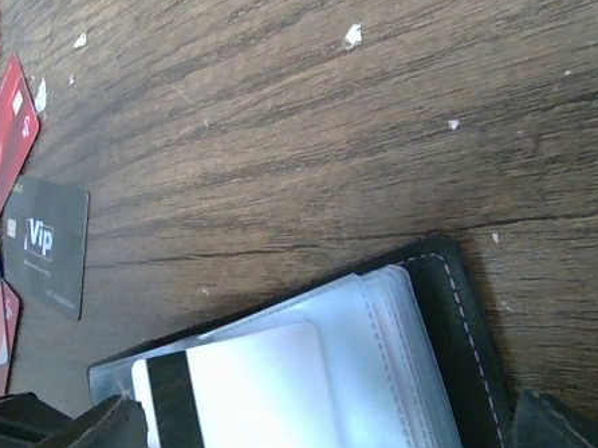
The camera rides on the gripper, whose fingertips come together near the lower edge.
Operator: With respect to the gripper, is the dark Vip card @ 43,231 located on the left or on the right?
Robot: left
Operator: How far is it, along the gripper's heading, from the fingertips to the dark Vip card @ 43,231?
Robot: 0.138 metres
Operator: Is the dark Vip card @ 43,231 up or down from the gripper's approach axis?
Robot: down
